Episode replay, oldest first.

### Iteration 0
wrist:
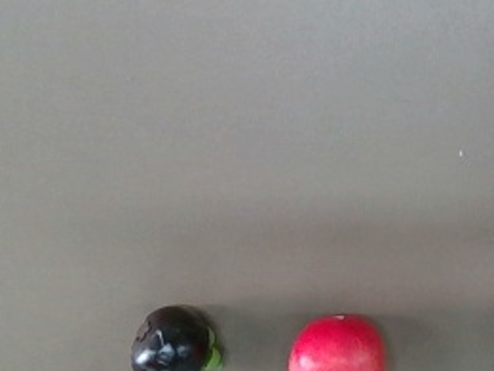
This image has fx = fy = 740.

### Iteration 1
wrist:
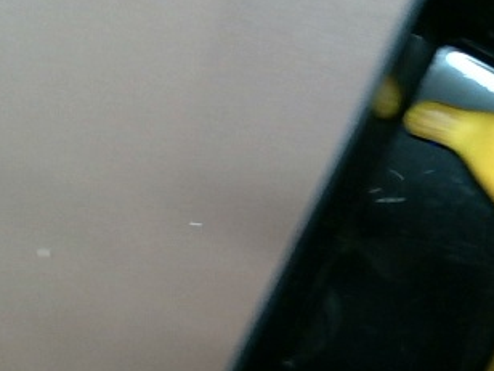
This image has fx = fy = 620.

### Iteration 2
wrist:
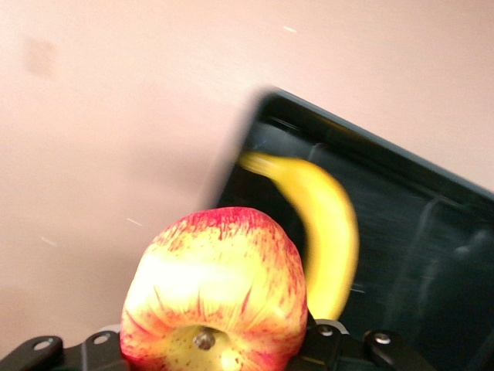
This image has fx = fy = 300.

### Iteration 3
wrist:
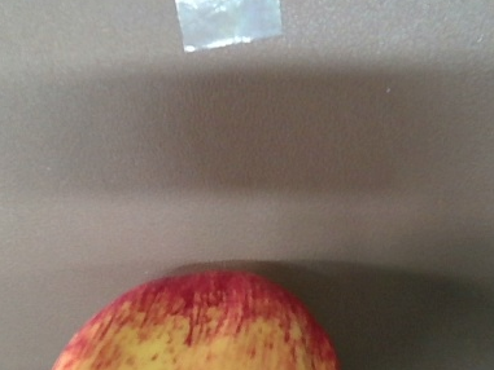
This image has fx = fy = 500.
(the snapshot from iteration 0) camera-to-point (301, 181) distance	23.5 inches.

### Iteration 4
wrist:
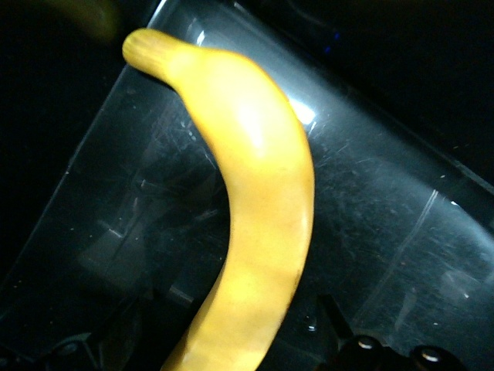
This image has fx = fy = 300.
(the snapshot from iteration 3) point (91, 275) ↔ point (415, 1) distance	4.2 inches.
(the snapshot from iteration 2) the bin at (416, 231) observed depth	11.0 inches.
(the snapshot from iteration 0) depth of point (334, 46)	22.6 inches.
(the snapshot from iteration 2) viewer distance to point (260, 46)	9.9 inches.
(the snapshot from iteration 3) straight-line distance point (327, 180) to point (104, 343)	2.5 inches.
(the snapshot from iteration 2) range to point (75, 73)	10.3 inches.
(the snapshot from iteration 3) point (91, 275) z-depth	5.5 inches.
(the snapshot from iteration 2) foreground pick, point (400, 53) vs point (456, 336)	Point (400, 53).
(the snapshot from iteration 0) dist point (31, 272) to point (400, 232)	12.1 inches.
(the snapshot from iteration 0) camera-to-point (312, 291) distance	24.1 inches.
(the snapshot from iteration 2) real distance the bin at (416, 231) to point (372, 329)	4.3 inches.
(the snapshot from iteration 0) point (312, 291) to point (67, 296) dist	8.0 inches.
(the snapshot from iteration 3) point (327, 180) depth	4.9 inches.
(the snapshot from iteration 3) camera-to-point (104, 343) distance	3.8 inches.
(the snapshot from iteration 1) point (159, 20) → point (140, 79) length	1.2 inches.
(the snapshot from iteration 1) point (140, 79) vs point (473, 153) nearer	Point (473, 153).
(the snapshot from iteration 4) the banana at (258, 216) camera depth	4.5 inches.
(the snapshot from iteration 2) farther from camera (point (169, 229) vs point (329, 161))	Point (329, 161).
